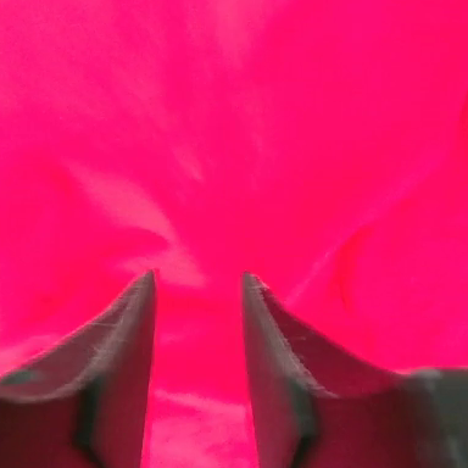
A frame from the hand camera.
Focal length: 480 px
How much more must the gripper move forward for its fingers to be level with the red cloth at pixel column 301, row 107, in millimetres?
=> 85
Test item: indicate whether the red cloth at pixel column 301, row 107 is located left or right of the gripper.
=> right
